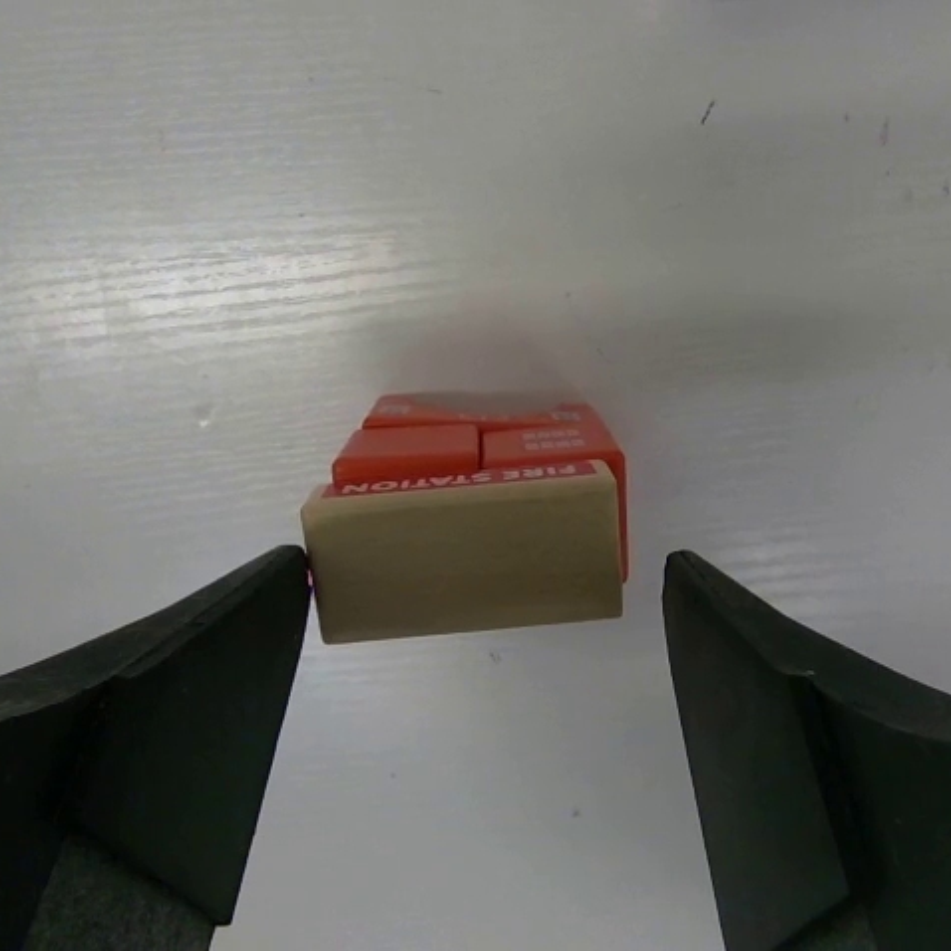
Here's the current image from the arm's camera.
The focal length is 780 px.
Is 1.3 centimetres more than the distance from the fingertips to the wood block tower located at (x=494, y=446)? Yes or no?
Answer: no
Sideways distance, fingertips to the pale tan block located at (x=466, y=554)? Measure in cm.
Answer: 0.3 centimetres left
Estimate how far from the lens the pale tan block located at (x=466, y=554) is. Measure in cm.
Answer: about 14.5 centimetres
